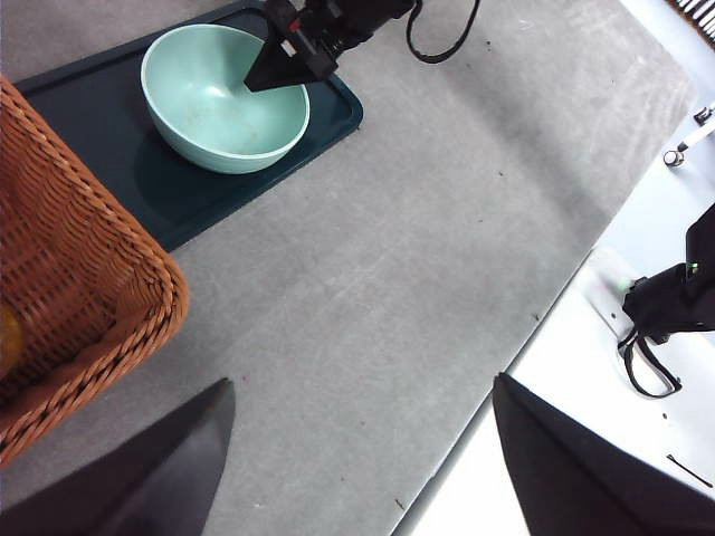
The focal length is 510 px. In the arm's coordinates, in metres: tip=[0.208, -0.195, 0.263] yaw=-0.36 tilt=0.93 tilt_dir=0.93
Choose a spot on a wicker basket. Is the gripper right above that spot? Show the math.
Wicker basket: pixel (97, 295)
Where the gripper would land: (238, 495)
Error right in the picture ≈ -0.106 m
Error up in the picture ≈ 0.113 m
Picture right, in the arm's axes = (cos(yaw), sin(yaw)) = (cos(-0.36), sin(-0.36)) = (0.936, -0.352)
Picture up, in the arm's axes = (-sin(yaw), cos(yaw)) = (0.352, 0.936)
Move = error right × picture right + error up × picture up = -0.106 × (0.936, -0.352) + 0.113 × (0.352, 0.936) = (-0.059, 0.143) m
Goal = tip + move = (0.208, -0.195) + (-0.059, 0.143) = (0.149, -0.052) m
Distance to move = √((-0.059)² + 0.143²) = 0.155 m
Lined up (within 0.02 m)? 0.155 ≥ 0.02, so no
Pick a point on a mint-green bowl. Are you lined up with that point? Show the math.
Mint-green bowl: pixel (229, 128)
Where the gripper would land: (238, 495)
Error right in the picture ≈ -0.044 m
Error up in the picture ≈ 0.277 m
Picture right, in the arm's axes = (cos(yaw), sin(yaw)) = (cos(-0.36), sin(-0.36)) = (0.936, -0.352)
Picture up, in the arm's axes = (-sin(yaw), cos(yaw)) = (0.352, 0.936)
Move = error right × picture right + error up × picture up = -0.044 × (0.936, -0.352) + 0.277 × (0.352, 0.936) = (0.056, 0.275) m
Goal = tip + move = (0.208, -0.195) + (0.056, 0.275) = (0.264, 0.080) m
Distance to move = √(0.056² + 0.275²) = 0.281 m
Lined up (within 0.02 m)? 0.281 ≥ 0.02, so no
